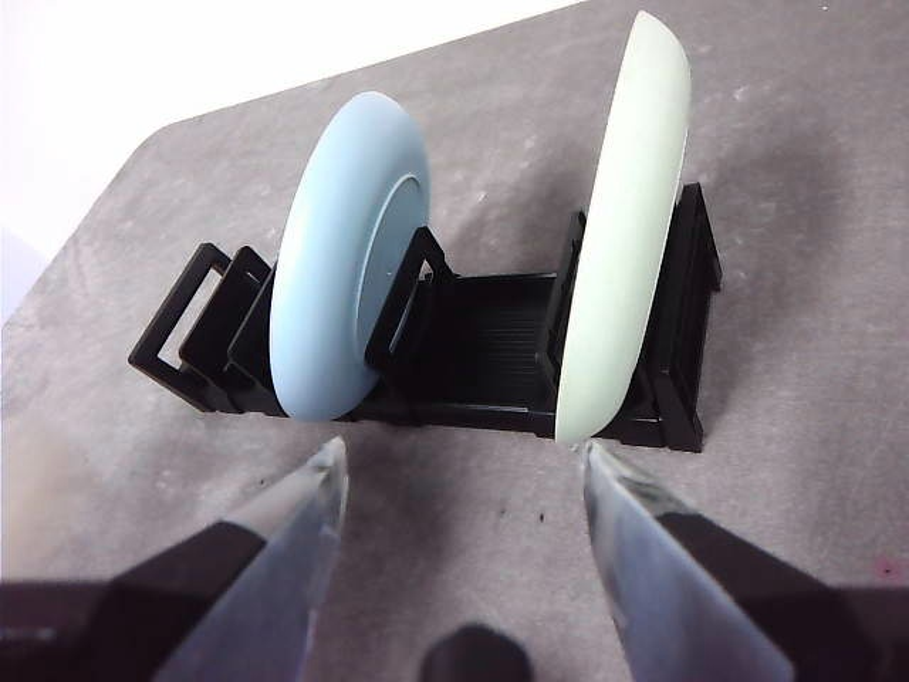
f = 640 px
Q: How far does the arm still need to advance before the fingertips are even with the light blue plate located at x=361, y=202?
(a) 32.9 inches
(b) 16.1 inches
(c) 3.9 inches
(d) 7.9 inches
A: d
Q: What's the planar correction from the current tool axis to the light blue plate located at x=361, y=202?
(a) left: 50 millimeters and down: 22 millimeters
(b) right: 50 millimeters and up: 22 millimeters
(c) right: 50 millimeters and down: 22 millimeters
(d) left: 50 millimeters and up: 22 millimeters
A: d
